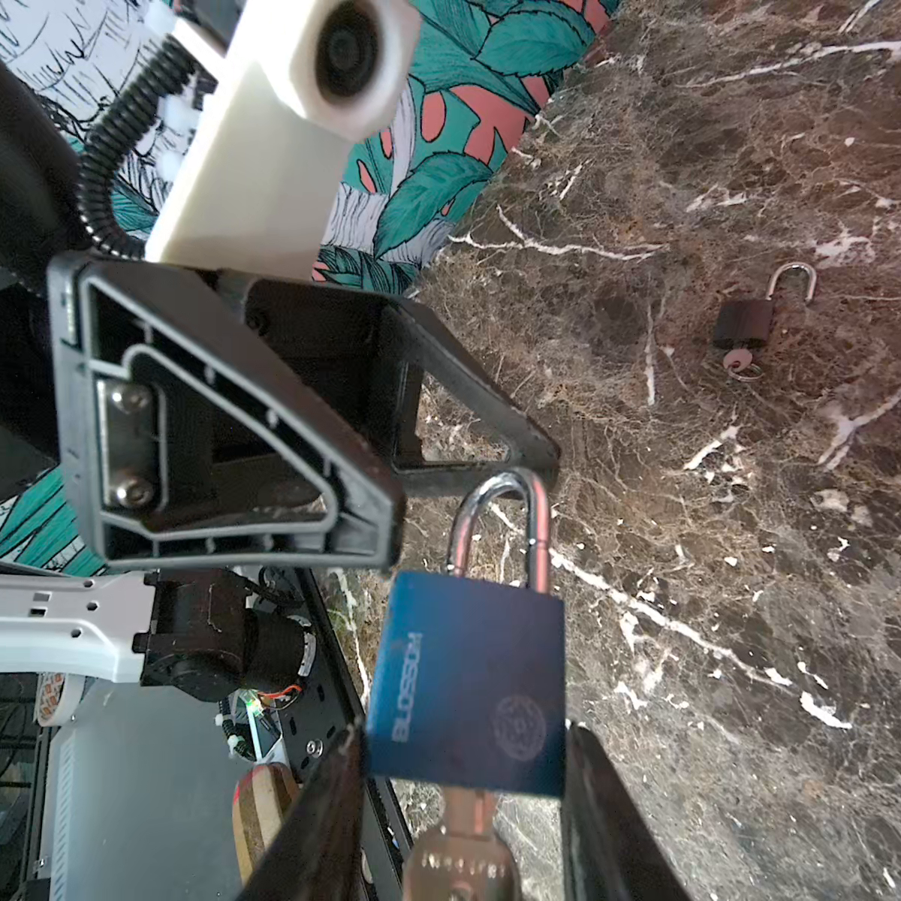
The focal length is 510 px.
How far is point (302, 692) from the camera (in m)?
0.453
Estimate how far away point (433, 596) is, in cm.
9.9
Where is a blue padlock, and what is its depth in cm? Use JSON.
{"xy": [465, 711], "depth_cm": 8.9}
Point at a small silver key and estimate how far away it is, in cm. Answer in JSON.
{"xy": [459, 865], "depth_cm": 8.3}
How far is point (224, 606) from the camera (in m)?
0.399
